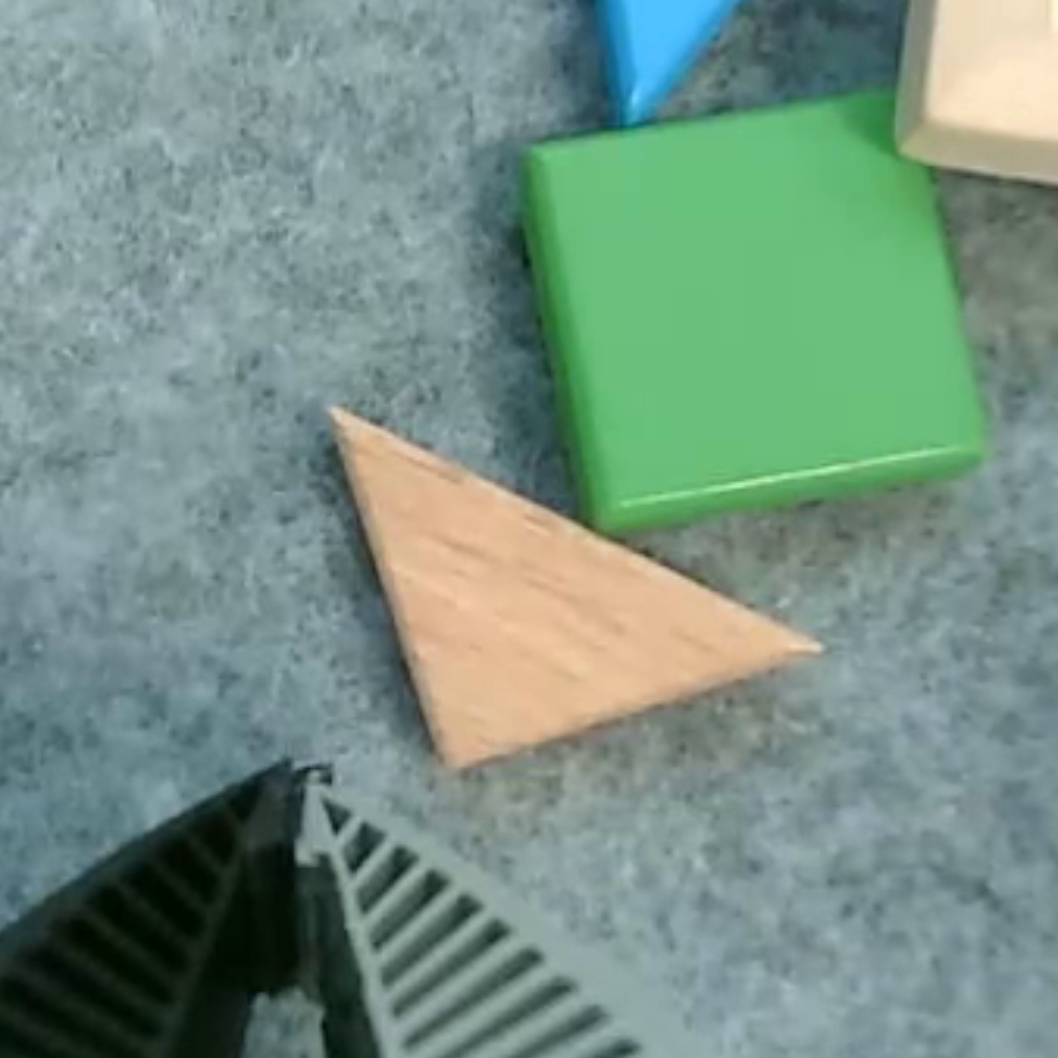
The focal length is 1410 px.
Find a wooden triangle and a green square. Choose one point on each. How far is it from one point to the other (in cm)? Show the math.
Wooden triangle: pixel (543, 630), depth ≈ 12.6 cm
Green square: pixel (752, 308), depth ≈ 12.6 cm
Offset in the image plane ≈ 3.4 cm
Depth offset = 12.6 − 12.6 = 0.0 cm
Straight-line distance = √(offset in the image plane² + depth offset²) = √(3.4² + 0.0²) = 3.4 cm
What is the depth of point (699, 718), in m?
0.133
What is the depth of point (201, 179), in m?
0.139
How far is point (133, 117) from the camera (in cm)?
13.9
